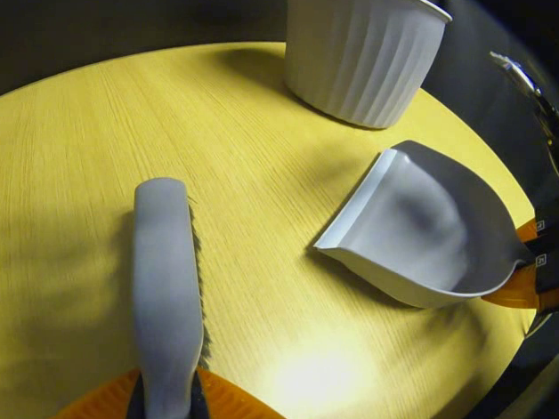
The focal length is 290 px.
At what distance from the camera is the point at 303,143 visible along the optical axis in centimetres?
26.9

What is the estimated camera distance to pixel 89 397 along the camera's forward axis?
0.068 meters

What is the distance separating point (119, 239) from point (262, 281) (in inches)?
3.87

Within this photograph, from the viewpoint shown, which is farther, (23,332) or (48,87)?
(48,87)

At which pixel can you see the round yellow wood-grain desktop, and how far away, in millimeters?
(28, 211), 152 millimeters

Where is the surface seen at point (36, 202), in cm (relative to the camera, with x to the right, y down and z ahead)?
(-18.0, -1.3, 15.8)

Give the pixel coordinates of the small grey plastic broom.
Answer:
(166, 274)

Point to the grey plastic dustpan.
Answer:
(419, 229)

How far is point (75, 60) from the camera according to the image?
0.273m

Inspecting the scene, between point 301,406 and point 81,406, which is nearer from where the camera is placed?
point 81,406

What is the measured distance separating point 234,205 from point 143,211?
0.087 metres

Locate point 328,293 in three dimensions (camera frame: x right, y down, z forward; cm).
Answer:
(3.6, 6.1, 18.4)

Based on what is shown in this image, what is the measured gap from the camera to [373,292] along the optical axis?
0.195m

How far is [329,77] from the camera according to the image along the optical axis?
0.271 m

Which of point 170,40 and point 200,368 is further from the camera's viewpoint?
point 170,40

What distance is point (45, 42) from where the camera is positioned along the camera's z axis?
21.4 cm

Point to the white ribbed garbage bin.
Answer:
[358,50]

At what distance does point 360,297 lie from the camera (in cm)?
18.9

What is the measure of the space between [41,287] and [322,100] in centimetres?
33.0

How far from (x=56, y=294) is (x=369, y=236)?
0.224m

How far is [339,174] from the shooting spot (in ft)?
0.840
